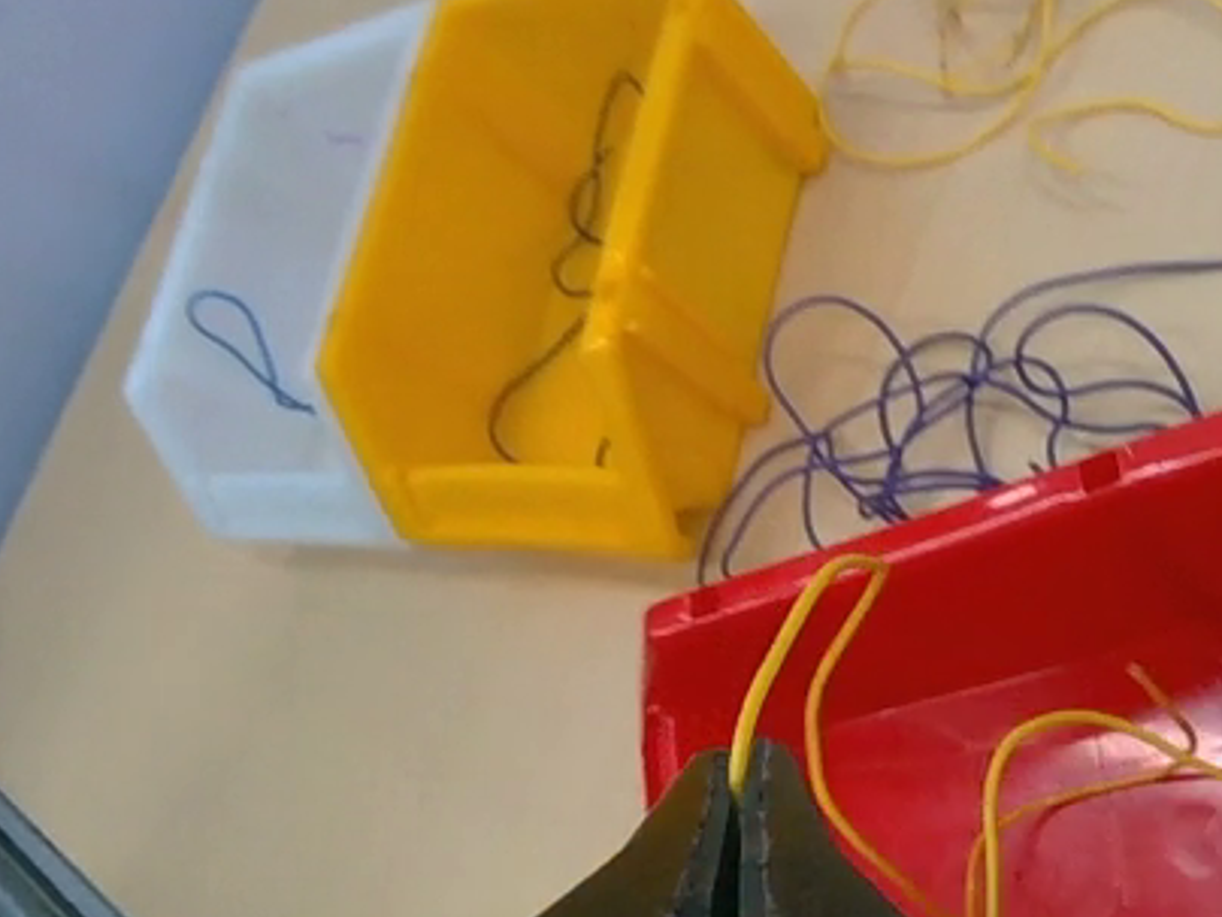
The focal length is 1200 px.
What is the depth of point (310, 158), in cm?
47.3
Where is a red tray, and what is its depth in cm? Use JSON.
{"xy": [1175, 552], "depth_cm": 23.7}
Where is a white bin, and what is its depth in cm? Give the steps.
Location: (240, 422)
Edges: (256, 540), (287, 51)
Apparent size = √((287 - 256)² + (540 - 51)²) = 490 px
True size ≈ 18.5 cm
Distance from the camera = focal length · true size / apparent size = 1200 · 18.5 / 490 = 45.3 cm
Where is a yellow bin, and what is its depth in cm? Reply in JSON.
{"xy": [542, 340], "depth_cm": 43.2}
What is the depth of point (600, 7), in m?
0.37
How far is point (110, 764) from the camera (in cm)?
52.1
